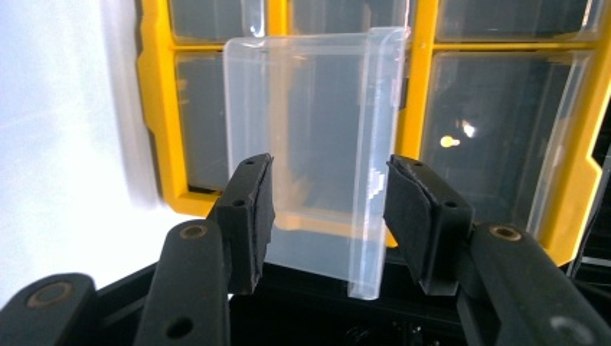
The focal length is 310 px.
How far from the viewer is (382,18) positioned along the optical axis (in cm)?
19.1

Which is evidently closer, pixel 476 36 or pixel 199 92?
pixel 476 36

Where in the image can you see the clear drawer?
[310,144]

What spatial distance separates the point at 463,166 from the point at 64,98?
260 mm

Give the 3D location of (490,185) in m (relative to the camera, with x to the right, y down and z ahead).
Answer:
(0.125, 0.008, 0.209)

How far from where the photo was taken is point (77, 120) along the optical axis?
20.2 cm

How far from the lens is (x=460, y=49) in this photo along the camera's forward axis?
191 mm

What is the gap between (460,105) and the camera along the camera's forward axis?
202 mm

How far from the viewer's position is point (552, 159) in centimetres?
18.9

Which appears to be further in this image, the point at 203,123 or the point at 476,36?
the point at 203,123

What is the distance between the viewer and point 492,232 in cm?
6.7

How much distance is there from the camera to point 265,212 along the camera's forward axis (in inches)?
3.66

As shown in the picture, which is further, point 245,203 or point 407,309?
point 407,309

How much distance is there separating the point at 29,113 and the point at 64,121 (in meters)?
0.020

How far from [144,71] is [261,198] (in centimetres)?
20.6

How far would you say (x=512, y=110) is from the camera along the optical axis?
0.636 feet

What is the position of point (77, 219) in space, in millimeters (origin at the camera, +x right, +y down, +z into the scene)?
(-153, 32, 209)

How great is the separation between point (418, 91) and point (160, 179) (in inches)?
8.81
